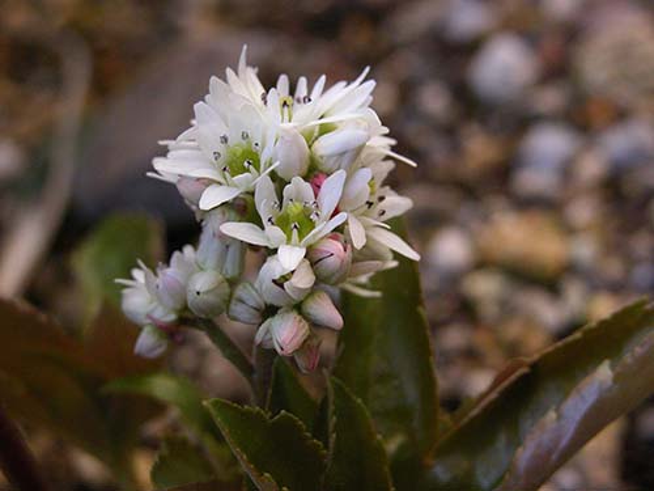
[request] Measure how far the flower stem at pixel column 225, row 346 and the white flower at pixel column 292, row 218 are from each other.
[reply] Roughly 21 millimeters
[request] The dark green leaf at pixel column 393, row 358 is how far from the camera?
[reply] Roughly 189 millimeters
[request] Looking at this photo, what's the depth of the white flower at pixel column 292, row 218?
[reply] Roughly 159 millimeters
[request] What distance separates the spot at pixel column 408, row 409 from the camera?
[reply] Roughly 188 millimeters
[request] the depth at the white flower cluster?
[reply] Roughly 159 millimeters
